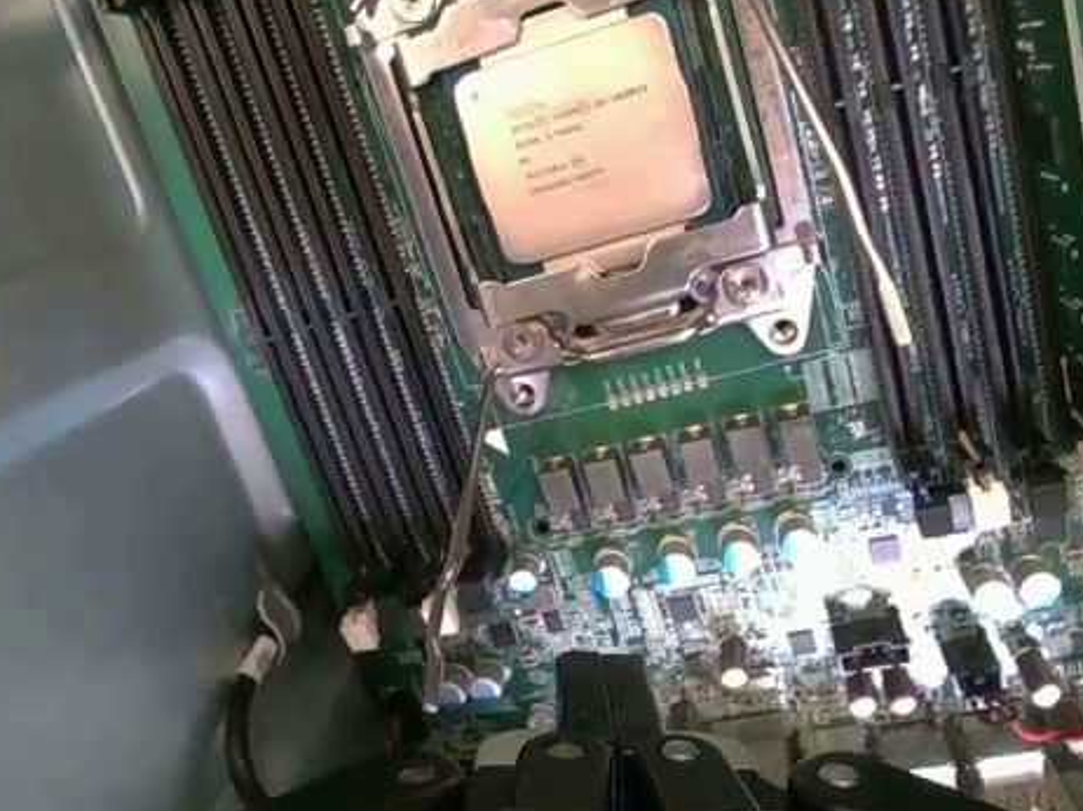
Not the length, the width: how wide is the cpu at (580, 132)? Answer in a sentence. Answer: For the cpu at (580, 132), the width is 0.043 metres.
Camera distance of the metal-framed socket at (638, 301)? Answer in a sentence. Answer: The metal-framed socket at (638, 301) is at a depth of 0.185 metres.
